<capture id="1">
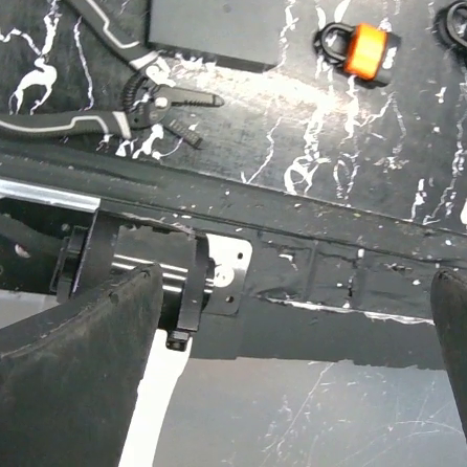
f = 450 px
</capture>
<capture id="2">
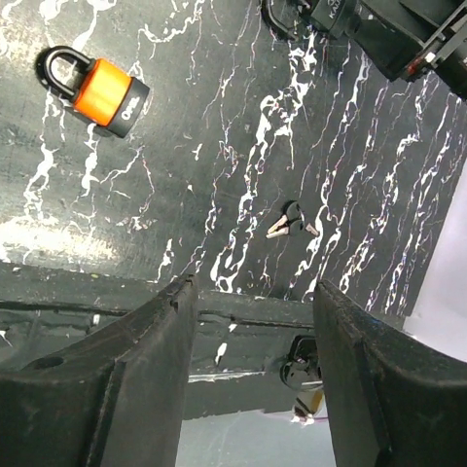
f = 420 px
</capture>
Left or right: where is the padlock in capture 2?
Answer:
left
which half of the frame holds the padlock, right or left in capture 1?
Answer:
right
